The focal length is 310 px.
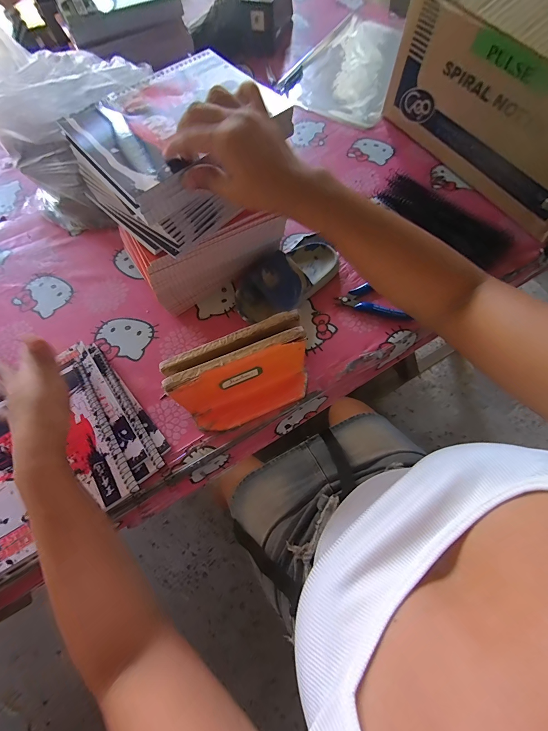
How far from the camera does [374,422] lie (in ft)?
2.179

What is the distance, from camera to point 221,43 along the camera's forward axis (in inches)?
29.98

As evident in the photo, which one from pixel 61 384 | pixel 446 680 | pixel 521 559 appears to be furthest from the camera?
pixel 61 384

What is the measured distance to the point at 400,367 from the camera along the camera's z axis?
3.585 feet

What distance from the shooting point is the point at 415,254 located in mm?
290

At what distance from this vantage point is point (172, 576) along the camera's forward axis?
42.21 inches

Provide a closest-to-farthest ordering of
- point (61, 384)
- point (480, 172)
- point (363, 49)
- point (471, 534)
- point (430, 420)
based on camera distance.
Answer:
point (471, 534) → point (61, 384) → point (480, 172) → point (363, 49) → point (430, 420)

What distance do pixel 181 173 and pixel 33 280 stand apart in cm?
37.0

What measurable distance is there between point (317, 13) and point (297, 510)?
48.38 inches

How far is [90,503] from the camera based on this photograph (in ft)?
0.983

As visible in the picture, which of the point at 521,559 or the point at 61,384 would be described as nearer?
the point at 521,559

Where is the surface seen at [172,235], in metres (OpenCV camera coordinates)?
(-0.111, -0.143, 0.344)

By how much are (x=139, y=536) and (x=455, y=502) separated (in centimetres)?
119.5

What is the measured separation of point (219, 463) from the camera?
434 mm

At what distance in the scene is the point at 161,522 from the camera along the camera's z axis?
3.712 feet

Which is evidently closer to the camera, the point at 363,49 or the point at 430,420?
the point at 363,49

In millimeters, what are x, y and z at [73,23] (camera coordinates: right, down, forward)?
(-344, -586, 535)

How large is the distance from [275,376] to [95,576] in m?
0.255

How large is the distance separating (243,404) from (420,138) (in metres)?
0.612

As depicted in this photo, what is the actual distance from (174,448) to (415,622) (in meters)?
0.300

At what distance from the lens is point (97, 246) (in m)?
0.525

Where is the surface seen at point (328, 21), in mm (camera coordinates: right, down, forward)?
(141, -891, 807)

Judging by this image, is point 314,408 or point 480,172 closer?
point 314,408
